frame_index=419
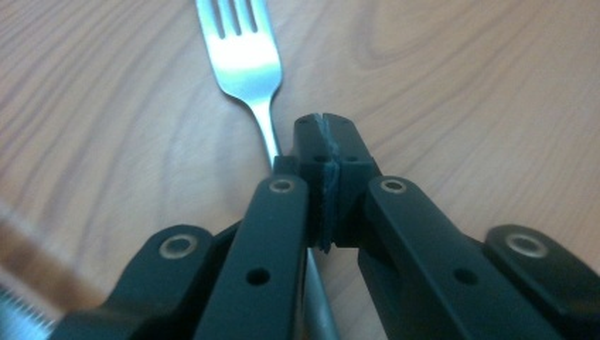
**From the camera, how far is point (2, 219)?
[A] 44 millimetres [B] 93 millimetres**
[B] 93 millimetres

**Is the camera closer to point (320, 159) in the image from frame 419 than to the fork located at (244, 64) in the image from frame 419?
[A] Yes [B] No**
[A] Yes

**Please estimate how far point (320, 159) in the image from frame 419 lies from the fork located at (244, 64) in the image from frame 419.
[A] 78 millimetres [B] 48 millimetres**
[B] 48 millimetres

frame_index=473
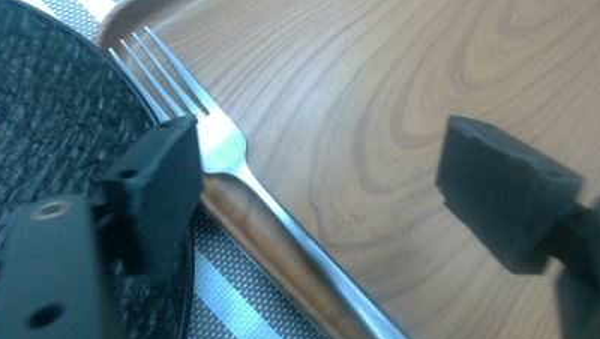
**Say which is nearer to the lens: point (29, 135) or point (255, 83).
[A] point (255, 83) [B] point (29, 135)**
[B] point (29, 135)

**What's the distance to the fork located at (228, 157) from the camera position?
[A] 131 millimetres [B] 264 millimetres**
[A] 131 millimetres

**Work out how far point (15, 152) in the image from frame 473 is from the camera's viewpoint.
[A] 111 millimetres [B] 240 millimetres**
[A] 111 millimetres

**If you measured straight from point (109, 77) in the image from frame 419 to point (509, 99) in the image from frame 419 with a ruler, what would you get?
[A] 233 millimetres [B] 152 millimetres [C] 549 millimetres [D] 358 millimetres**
[B] 152 millimetres

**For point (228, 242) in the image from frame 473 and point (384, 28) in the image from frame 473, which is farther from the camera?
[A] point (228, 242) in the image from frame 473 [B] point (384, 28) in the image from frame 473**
[B] point (384, 28) in the image from frame 473

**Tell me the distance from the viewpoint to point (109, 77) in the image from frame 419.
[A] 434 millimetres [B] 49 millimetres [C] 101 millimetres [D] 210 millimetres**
[C] 101 millimetres

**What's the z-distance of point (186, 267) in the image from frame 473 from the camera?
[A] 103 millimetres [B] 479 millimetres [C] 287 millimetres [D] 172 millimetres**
[A] 103 millimetres

